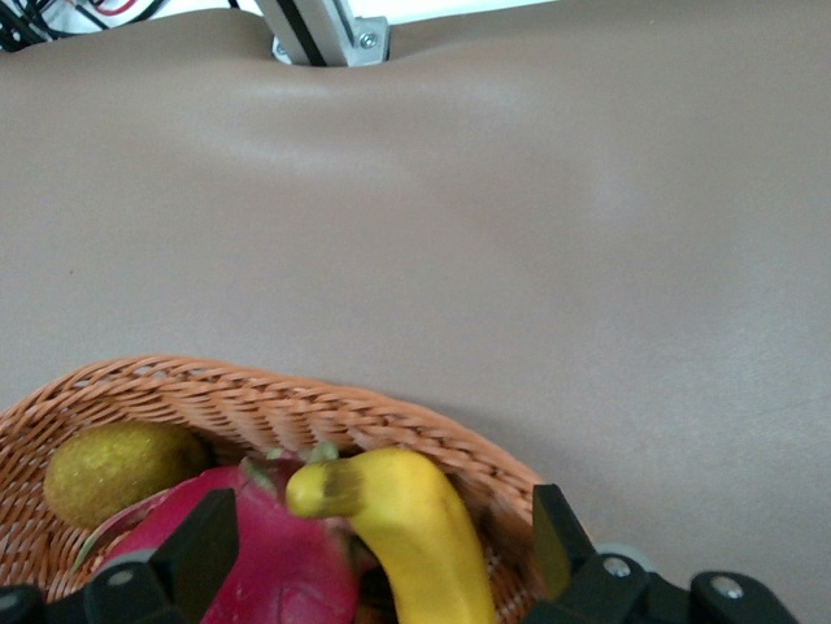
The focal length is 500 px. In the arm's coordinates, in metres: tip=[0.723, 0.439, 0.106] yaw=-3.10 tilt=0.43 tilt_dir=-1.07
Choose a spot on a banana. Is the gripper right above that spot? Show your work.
Banana: pixel (399, 501)
Where the gripper would land: (400, 492)
Offset right in the picture ≈ 0.000 m
Offset up in the picture ≈ -0.003 m
Picture right, in the arm's axes = (cos(yaw), sin(yaw)) = (cos(-3.10), sin(-3.10)) = (-0.999, -0.042)
Picture up, in the arm's axes = (-sin(yaw), cos(yaw)) = (0.042, -0.999)
Move = offset right * picture right + offset up * picture up = 0.000 * (-0.999, -0.042) + (-0.003) * (0.042, -0.999) = (0.000, 0.003) m
New position = tip + move = (0.723, 0.439) + (0.000, 0.003) = (0.723, 0.442) m
Distance to move = sqrt(0.000^2 + 0.003^2) = 0.003 m
Lined up (within 0.02 m)? 0.003 < 0.02, so yes
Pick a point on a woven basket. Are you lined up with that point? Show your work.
Woven basket: pixel (247, 410)
Where the gripper would land: (400, 492)
Offset right in the picture ≈ -0.083 m
Offset up in the picture ≈ 0.034 m
Picture right, in the arm's axes = (cos(yaw), sin(yaw)) = (cos(-3.10), sin(-3.10)) = (-0.999, -0.042)
Picture up, in the arm's axes = (-sin(yaw), cos(yaw)) = (0.042, -0.999)
Move = offset right * picture right + offset up * picture up = -0.083 * (-0.999, -0.042) + 0.034 * (0.042, -0.999) = (0.084, -0.030) m
New position = tip + move = (0.723, 0.439) + (0.084, -0.030) = (0.807, 0.409) m
Distance to move = sqrt(0.084^2 + (-0.030)^2) = 0.089 m
Lined up (within 0.02 m)? 0.089 >= 0.02, so no
